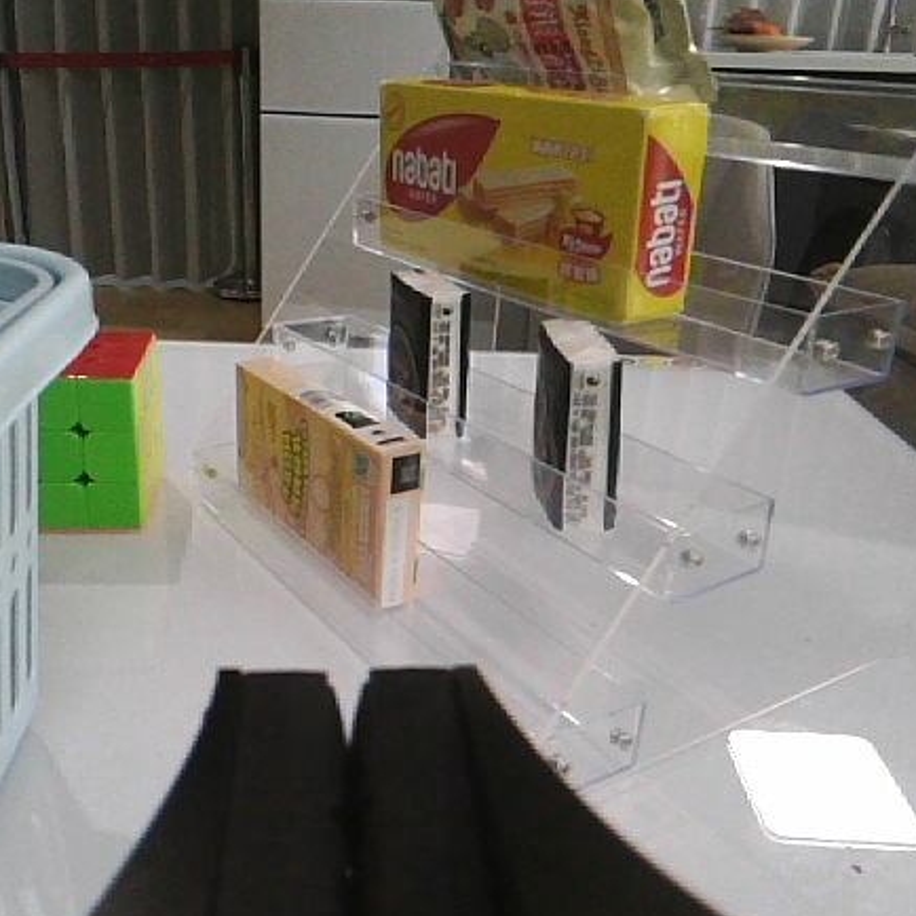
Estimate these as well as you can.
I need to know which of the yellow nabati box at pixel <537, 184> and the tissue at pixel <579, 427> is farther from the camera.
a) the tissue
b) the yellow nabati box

b

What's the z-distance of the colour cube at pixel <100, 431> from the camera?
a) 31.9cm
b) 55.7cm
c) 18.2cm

b

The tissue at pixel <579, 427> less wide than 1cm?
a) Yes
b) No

b

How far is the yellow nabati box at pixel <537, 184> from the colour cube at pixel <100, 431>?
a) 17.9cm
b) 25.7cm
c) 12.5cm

b

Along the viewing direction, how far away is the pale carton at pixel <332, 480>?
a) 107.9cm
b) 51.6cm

b

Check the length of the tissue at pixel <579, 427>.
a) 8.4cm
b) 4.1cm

a

